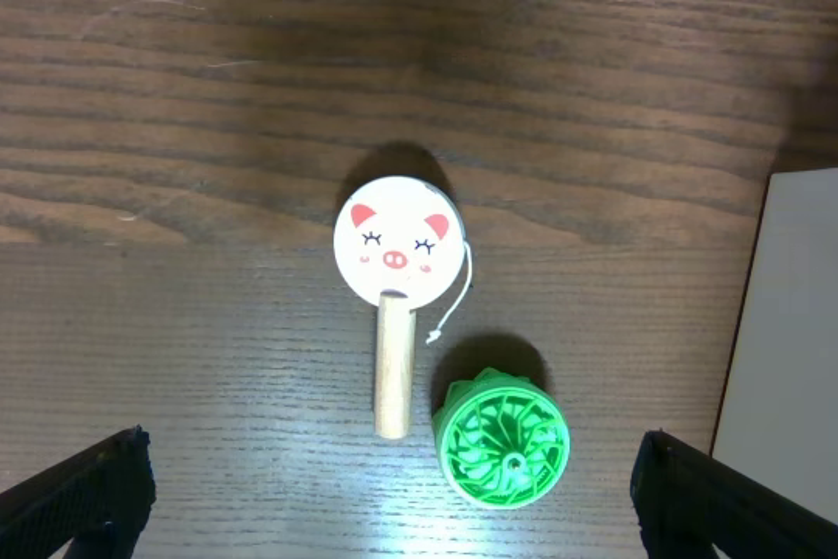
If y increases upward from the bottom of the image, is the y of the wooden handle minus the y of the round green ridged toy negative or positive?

Positive

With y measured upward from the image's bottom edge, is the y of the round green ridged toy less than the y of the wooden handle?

Yes

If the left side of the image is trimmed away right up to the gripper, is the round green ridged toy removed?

No

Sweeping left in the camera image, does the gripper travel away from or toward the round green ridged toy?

Away from

